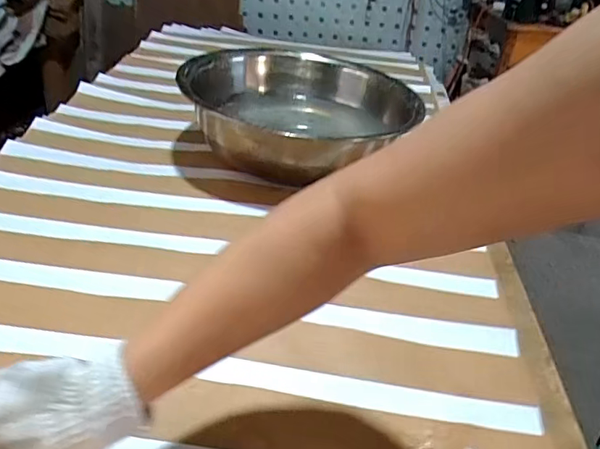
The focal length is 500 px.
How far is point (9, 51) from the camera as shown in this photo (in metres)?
1.842

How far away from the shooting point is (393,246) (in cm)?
29.7

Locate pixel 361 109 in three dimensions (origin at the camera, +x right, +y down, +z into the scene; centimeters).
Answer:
(10.8, -20.3, 87.7)

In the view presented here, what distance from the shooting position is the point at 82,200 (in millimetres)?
649

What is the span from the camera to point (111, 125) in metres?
0.830

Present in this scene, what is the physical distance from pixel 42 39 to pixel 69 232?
1824mm

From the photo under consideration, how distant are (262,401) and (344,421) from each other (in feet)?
0.236

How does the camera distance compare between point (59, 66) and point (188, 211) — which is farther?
point (59, 66)

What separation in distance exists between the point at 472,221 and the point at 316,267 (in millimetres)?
98

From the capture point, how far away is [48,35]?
2.064 metres

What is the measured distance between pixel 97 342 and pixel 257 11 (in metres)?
2.212

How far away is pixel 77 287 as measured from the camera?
1.669 feet

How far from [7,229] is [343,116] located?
0.539m

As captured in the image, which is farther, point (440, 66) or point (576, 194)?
point (440, 66)

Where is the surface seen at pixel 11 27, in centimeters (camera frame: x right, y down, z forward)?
(-106.5, -73.0, 183.2)

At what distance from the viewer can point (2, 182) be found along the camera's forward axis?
654mm

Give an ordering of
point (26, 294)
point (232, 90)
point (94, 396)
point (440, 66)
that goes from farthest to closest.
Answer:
point (440, 66)
point (232, 90)
point (26, 294)
point (94, 396)

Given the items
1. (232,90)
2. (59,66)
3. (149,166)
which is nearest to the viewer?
(149,166)

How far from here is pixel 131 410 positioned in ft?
0.973

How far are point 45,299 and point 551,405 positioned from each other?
26.53 inches

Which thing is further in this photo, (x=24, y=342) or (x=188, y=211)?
(x=188, y=211)

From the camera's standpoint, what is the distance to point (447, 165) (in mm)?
253

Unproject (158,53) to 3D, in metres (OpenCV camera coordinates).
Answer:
(-0.339, -0.410, 1.186)
